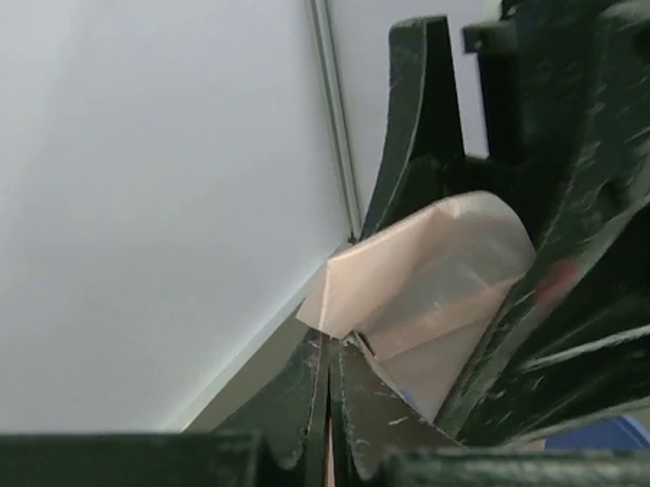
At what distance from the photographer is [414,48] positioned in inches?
7.16

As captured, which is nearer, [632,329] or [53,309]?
[632,329]

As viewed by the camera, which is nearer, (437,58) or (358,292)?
(358,292)

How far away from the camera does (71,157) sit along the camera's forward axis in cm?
62.5

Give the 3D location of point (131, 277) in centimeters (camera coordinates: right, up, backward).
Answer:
(-25.0, -4.5, -72.6)

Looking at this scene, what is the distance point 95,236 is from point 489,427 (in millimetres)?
620

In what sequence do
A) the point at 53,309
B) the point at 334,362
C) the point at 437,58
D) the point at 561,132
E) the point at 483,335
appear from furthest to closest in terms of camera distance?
the point at 53,309, the point at 437,58, the point at 561,132, the point at 483,335, the point at 334,362

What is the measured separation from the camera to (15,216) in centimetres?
58.7

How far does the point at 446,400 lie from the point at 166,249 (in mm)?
670

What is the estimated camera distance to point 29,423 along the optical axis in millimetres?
644

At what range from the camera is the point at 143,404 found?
78.2 centimetres

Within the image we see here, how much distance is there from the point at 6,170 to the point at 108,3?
214mm

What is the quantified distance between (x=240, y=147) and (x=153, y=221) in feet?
0.61

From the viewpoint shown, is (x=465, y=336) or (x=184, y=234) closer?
(x=465, y=336)

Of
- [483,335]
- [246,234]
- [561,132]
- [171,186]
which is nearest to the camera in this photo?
[483,335]

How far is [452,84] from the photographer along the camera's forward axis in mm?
191

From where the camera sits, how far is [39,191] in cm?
60.3

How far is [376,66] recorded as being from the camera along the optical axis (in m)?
0.91

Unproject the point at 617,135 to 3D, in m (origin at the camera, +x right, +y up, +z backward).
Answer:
(0.064, 0.024, -0.124)

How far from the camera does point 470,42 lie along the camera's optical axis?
0.18 meters

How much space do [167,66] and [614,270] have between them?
0.66 meters

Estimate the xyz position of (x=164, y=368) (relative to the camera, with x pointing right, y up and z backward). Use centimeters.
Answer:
(-23.1, -18.0, -80.3)

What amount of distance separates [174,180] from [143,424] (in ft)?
1.15
